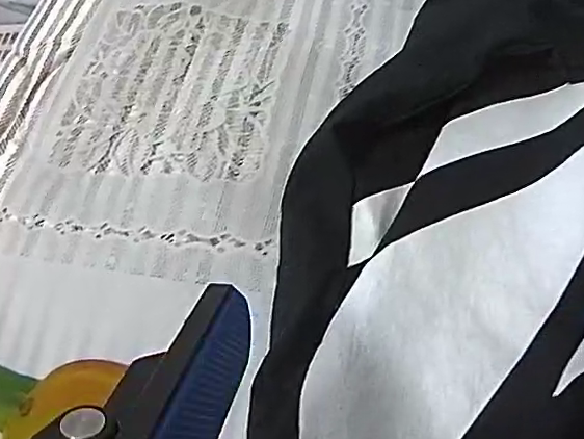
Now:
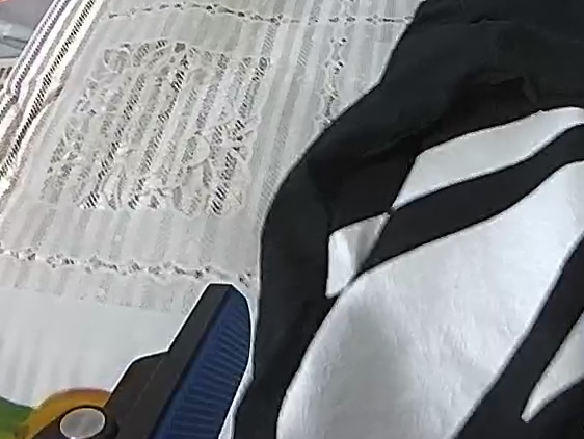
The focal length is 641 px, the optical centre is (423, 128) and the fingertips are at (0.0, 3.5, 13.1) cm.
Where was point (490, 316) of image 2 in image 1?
[519, 291]
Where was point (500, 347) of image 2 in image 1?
[528, 323]
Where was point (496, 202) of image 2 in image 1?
[523, 174]
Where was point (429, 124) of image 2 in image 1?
[457, 92]
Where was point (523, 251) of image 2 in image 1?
[551, 225]
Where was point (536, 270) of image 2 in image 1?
[564, 245]
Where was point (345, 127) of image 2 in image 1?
[369, 93]
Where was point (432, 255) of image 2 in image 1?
[459, 227]
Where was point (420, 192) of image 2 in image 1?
[446, 161]
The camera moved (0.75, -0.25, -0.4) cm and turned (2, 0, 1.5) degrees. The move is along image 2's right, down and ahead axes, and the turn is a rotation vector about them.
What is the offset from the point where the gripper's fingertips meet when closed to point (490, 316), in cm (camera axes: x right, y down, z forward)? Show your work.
Same point in image 1: (519, 291)
Lens distortion: small
Without the rotation = (519, 291) rotated by (-2, 0, -1.5) degrees = (524, 312)
Shift in x = 524 − 490 = 34 px
Pixels from centre = 524 − 423 = 101 px
Depth = (focal length × move right − pixels from centre × move ahead) / shift = (641 × 0.75 − 101 × (-0.4)) / 34 = (480.75 − (-40.4)) / 34 = 521.15 / 34 = 15.3 cm
Right of the camera ≈ 1.7 cm
Down from the camera ≈ 4.6 cm
From the fingertips = (right, down, depth) − fingertips = (1.7, 4.6, 15.3) − (0.0, 3.5, 13.1) = (1.7, 1.1, 2.2) cm
Is that point where the fingertips would close? no
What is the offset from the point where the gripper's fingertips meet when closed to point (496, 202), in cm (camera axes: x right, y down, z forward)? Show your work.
Same point in image 1: (523, 174)
Lens distortion: small
Without the rotation = (523, 174) rotated by (-2, 0, -1.5) degrees = (525, 194)
Shift in x = 525 − 496 = 29 px
Pixels from centre = 525 − 423 = 102 px
Depth = (focal length × move right − pixels from centre × move ahead) / shift = (641 × 0.75 − 102 × (-0.4)) / 29 = (480.75 − (-40.8)) / 29 = 521.55 / 29 = 18.0 cm
Right of the camera = (x − centre x) × depth / focal length = (496 − 423) × 18.0 / 641 = 2.0 cm
Down from the camera = (y − centre y) × depth / focal length = (202 − 128) × 18.0 / 641 = 2.1 cm
From the fingertips = (right, down, depth) − fingertips = (2.0, 2.1, 18.0) − (0.0, 3.5, 13.1) = (2.0, -1.4, 4.9) cm
Is that point where the fingertips would close? no
